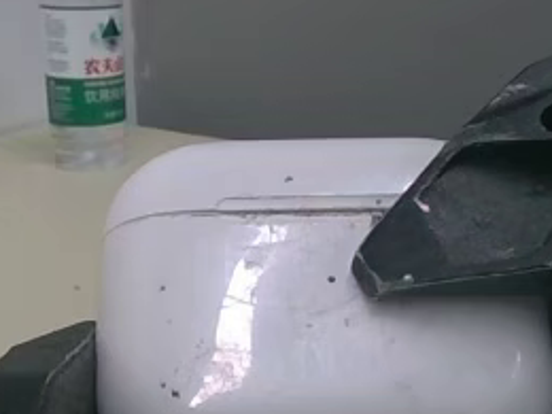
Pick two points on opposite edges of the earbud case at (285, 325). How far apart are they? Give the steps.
Actual span ≈ 4.9 cm
Endpoints: (95, 329), (547, 321)
Apparent span = √((547 − 95)² + (329 − 321)²) = 452 px
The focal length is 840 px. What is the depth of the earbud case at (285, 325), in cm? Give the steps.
Distance = focal length × actual span ÷ apparent span = 840 × 4.9 ÷ 452 = 9.1 cm
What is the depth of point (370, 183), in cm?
9.9
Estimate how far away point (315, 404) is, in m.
0.085
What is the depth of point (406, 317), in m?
0.089
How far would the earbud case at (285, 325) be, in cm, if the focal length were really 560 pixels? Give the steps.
Distance = focal length × actual span ÷ apparent span = 560 × 4.9 ÷ 452 = 6.1 cm
